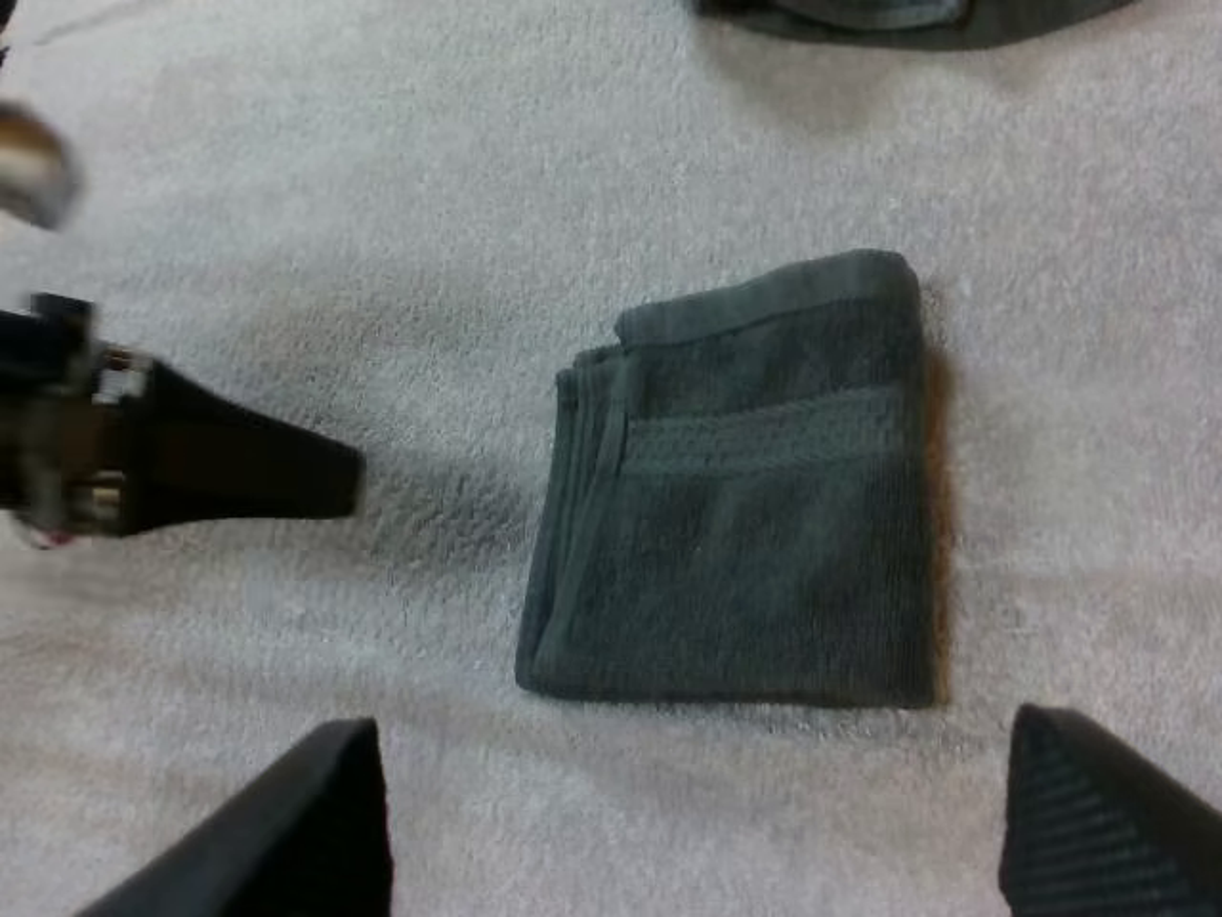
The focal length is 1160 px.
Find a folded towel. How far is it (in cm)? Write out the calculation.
Pixel: (745, 518)
Edge pixels: (725, 287), (725, 702)
Size in pixels = 702 − 287 = 415 px
True size ≈ 13.5 cm
Depth = focal length × true size ÷ size in pixels = 1160 × 13.5 ÷ 415 = 37.7 cm
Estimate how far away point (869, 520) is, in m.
0.334
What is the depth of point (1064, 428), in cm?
34.6
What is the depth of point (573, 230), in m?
0.447
